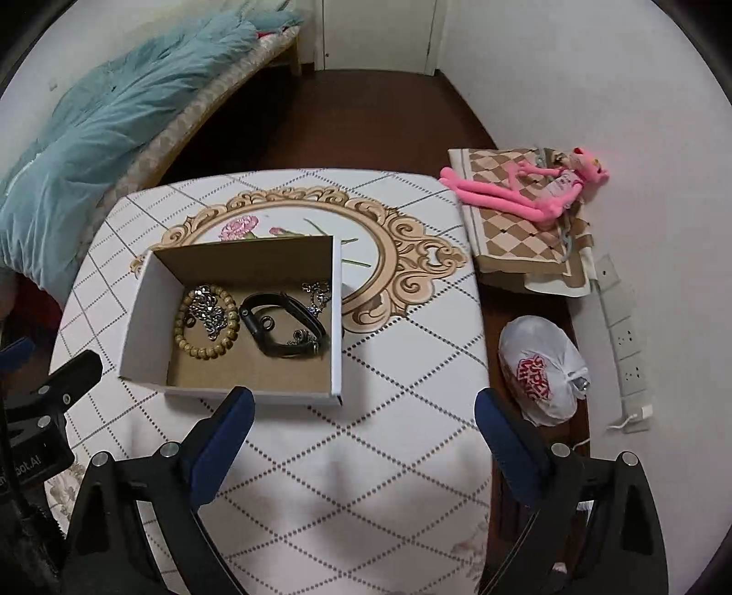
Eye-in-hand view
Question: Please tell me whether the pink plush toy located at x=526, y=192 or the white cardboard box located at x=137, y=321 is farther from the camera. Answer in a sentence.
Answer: Of the pair the pink plush toy located at x=526, y=192 and the white cardboard box located at x=137, y=321, the one farther out is the pink plush toy.

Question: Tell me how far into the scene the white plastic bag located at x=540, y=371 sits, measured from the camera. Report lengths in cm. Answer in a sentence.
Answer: The white plastic bag located at x=540, y=371 lies at roughly 50.7 cm from the camera.

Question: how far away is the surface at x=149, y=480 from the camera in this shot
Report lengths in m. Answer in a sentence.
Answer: Measured from the camera, the surface at x=149, y=480 is 0.050 m away.

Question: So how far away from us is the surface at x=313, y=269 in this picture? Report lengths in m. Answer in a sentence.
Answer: The z-distance from the camera to the surface at x=313, y=269 is 0.249 m.

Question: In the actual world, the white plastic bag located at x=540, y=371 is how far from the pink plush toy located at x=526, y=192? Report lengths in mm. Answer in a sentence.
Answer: The actual distance between the white plastic bag located at x=540, y=371 and the pink plush toy located at x=526, y=192 is close to 518 mm.

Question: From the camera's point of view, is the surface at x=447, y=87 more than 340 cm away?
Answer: nope

